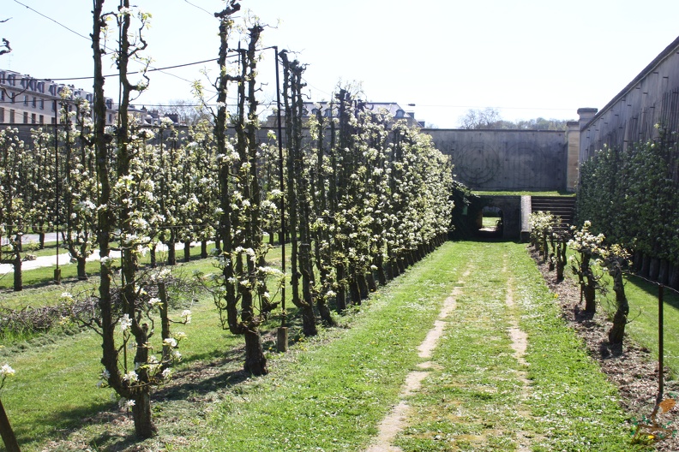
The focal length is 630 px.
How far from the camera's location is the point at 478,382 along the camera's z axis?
10727mm

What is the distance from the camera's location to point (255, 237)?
12.4 metres

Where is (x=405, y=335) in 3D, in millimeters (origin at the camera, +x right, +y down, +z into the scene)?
(1512, 2487, 14273)

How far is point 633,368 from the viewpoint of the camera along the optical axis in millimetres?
10469

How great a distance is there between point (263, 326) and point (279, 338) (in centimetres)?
324

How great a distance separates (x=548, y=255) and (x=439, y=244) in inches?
498

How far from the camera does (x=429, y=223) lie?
31.4 m

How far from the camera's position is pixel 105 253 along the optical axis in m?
7.82

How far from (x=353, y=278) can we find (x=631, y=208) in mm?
11645

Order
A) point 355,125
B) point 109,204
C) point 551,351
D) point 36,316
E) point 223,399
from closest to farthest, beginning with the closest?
point 109,204, point 223,399, point 551,351, point 36,316, point 355,125

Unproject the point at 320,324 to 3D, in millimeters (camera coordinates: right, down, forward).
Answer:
(-491, 2519, 15961)

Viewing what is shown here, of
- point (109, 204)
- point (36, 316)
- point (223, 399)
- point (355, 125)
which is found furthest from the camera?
point (355, 125)

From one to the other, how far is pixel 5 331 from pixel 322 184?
9.09 metres

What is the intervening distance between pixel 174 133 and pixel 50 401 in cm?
1953

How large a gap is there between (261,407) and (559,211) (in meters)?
35.8

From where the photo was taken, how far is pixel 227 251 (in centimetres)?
1091

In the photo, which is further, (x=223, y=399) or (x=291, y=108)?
(x=291, y=108)

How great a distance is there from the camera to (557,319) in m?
15.3

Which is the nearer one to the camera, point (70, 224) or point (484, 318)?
point (484, 318)

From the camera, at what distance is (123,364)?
12.0 m

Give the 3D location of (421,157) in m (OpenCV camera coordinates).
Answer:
(4.27, -3.60, 32.69)

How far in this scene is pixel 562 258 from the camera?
69.1 feet

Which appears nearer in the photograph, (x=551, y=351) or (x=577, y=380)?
(x=577, y=380)
